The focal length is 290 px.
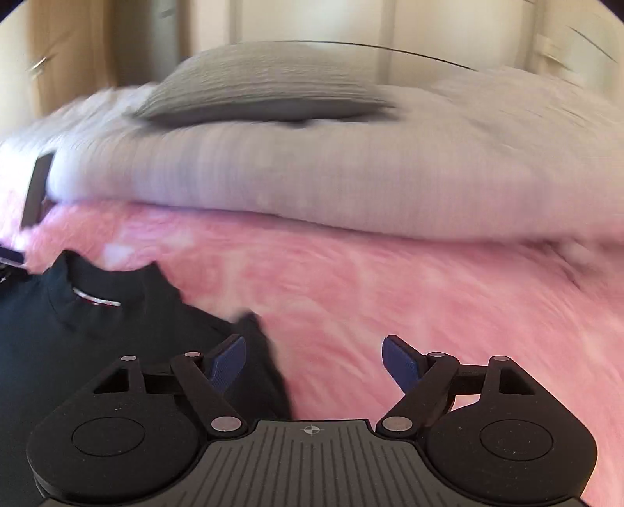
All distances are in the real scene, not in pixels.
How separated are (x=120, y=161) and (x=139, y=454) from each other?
41.9 cm

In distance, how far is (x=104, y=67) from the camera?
112.3 centimetres

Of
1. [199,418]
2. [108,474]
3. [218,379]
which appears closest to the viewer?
[108,474]

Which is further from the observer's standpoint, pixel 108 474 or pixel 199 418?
pixel 199 418

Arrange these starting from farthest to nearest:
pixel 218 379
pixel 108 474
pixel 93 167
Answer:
pixel 93 167
pixel 218 379
pixel 108 474

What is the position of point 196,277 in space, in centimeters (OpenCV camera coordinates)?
(-12.2, 0.9, 28.6)

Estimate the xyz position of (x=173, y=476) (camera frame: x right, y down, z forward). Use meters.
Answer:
(-0.026, 0.038, 0.038)

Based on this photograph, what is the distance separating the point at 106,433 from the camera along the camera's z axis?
0.044 meters

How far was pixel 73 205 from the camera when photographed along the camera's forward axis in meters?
0.370

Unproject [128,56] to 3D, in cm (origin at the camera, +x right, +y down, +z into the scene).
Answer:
(-126.2, -145.3, 127.5)

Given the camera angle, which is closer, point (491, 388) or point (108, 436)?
point (108, 436)

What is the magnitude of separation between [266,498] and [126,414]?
0.126 ft

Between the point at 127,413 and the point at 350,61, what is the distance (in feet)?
5.702

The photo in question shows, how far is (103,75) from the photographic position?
1148 millimetres

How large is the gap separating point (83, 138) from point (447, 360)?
26.66 inches

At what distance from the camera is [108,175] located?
332 mm

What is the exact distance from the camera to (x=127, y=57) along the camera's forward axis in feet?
4.141

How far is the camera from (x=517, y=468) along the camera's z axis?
1.42 inches

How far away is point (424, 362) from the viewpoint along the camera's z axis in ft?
0.311

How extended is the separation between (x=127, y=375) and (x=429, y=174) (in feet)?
0.969

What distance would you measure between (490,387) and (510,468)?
0.103 feet

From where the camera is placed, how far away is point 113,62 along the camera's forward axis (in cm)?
116.9
